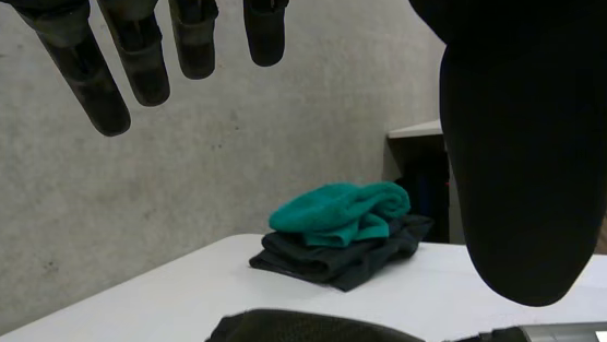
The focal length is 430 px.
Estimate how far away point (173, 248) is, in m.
0.882
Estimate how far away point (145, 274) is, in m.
0.817
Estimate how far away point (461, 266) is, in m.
0.643
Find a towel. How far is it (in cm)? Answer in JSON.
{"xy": [340, 214], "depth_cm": 63.6}
